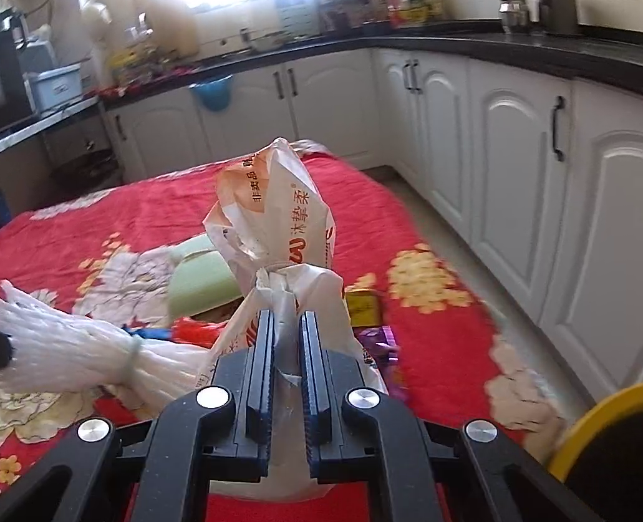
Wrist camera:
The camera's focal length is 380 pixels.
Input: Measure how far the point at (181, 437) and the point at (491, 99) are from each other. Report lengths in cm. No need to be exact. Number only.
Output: 96
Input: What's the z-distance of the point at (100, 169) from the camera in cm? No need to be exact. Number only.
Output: 135
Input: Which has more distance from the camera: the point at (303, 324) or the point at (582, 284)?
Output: point at (582, 284)
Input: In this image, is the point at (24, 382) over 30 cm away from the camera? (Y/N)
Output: N
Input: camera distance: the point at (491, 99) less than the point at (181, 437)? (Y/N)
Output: N
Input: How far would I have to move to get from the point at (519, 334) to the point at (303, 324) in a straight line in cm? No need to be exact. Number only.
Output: 101
